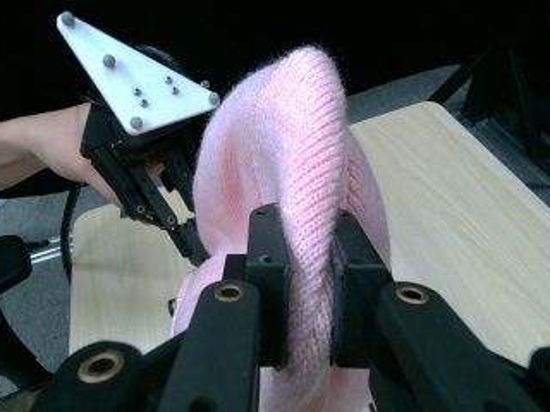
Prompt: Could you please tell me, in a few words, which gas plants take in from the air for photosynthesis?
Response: Carbon dioxide

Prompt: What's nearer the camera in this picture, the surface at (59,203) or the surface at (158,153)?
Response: The surface at (158,153)

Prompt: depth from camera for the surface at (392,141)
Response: About 56.8 cm

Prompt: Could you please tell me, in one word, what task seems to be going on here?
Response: Grasping

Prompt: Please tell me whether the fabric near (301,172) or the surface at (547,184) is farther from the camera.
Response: The surface at (547,184)

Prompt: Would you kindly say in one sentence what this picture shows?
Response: A black gripper holds a pink knitted item above a light wooden table, while a person's arm with a second black gripper reaches in from the left.

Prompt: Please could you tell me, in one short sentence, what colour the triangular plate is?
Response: The triangular plate is white.

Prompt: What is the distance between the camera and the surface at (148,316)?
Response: About 43.7 cm

